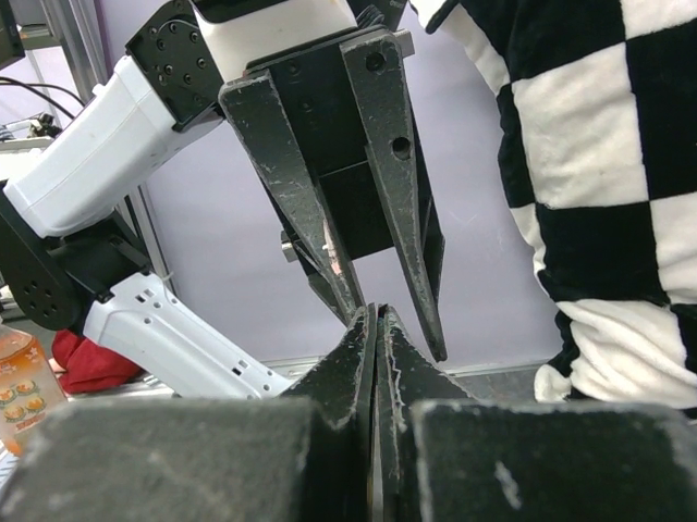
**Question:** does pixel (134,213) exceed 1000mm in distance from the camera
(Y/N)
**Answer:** N

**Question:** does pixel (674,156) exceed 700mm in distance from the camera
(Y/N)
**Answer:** N

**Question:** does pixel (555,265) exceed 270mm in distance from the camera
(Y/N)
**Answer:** Y

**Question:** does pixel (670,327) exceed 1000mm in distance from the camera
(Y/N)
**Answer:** N

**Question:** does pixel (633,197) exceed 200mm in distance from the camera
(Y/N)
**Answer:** Y

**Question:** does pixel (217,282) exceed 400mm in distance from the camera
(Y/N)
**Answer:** Y

